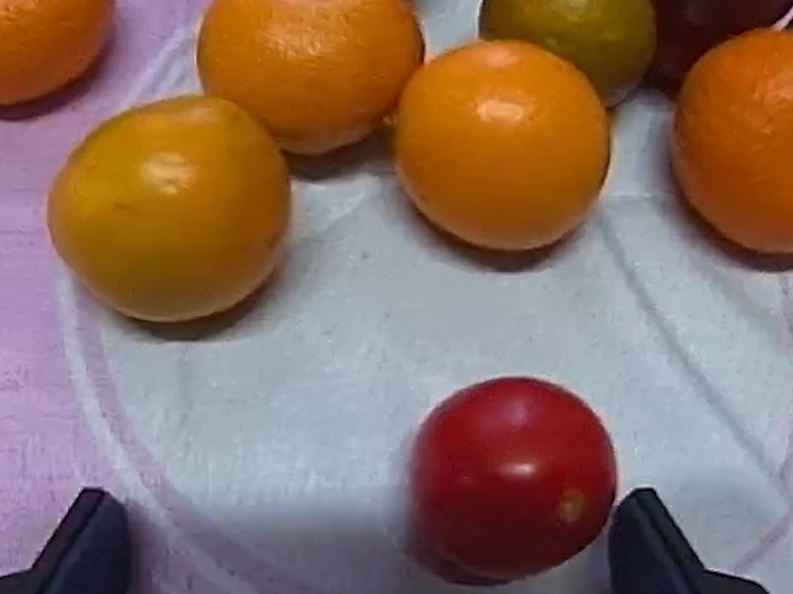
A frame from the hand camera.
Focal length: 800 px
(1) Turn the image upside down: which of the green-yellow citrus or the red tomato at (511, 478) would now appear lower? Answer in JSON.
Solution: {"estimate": "the green-yellow citrus"}
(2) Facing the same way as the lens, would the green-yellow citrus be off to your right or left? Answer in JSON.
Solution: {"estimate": "right"}
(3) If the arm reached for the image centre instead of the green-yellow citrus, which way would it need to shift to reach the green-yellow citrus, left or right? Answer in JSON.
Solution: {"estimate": "right"}
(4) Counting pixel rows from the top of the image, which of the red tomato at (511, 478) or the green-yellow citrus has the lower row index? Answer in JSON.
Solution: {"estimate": "the green-yellow citrus"}
